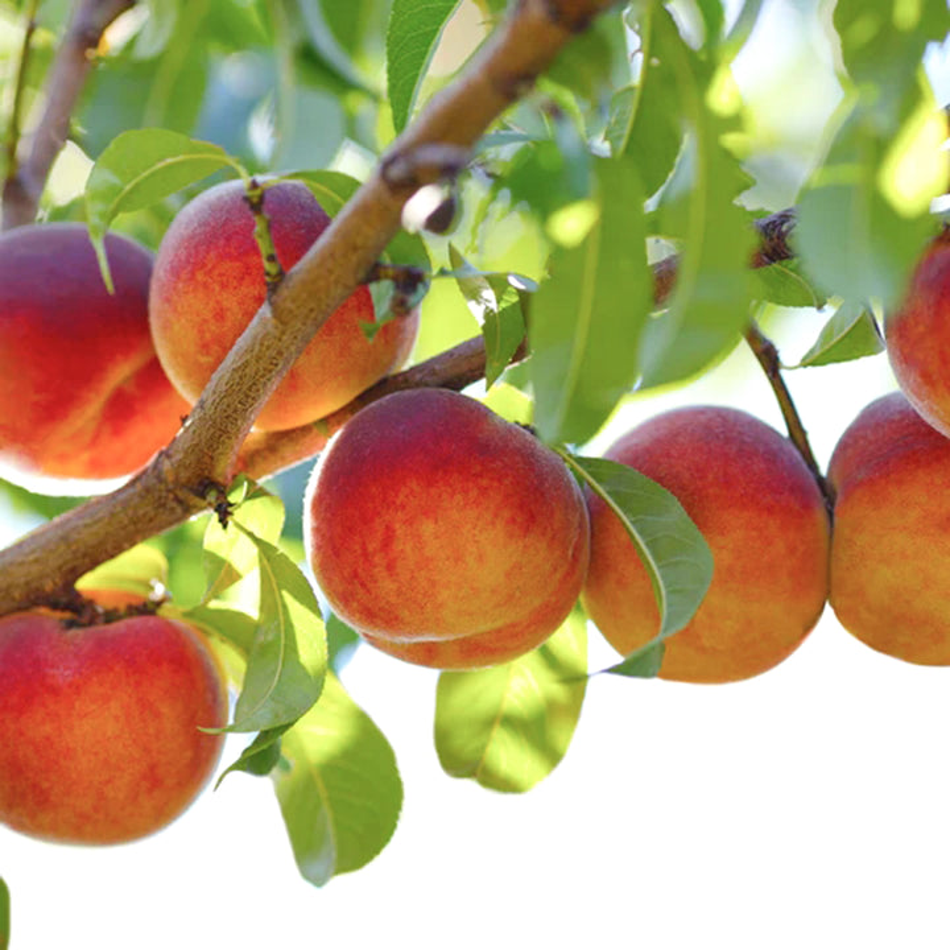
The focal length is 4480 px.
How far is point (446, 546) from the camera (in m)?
1.08
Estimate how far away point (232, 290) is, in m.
1.10
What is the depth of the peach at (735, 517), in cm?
112.0
